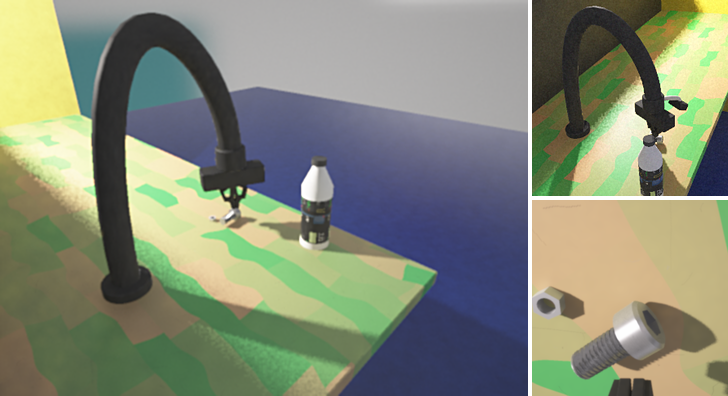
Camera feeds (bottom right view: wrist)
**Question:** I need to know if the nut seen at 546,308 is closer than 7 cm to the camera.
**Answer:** no

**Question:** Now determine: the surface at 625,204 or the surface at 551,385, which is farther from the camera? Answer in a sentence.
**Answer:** When the surface at 625,204 and the surface at 551,385 are compared by camera distance, the farther is the surface at 551,385.

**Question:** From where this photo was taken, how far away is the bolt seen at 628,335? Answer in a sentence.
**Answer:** The camera depth at the bolt seen at 628,335 is 10.6 cm.

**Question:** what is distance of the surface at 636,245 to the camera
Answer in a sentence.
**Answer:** The distance between the lens and the surface at 636,245 is 11.5 cm.

